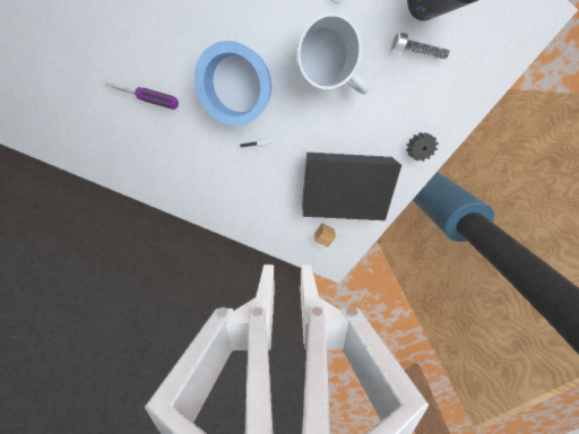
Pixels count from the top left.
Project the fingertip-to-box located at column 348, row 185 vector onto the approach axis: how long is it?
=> 272 mm
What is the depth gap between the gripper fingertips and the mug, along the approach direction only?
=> 314 mm
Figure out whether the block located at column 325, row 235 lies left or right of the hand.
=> right
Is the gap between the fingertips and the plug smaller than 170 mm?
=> no
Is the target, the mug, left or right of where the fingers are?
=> right
